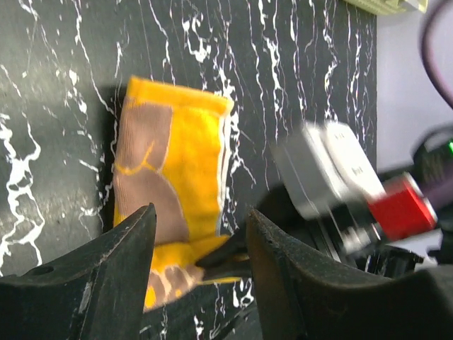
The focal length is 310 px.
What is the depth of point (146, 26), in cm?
25.9
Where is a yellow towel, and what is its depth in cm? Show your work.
Location: (174, 123)
Opposite edges: (166, 302), (175, 85)
Size in the image = √((175 - 166)² + (302 - 85)²) = 217 px
True size ≈ 17.8 cm
Distance from the camera = focal length × true size / size in the image = 310 × 17.8 / 217 = 25.4 cm
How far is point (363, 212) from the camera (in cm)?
13.9
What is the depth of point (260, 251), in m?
0.10
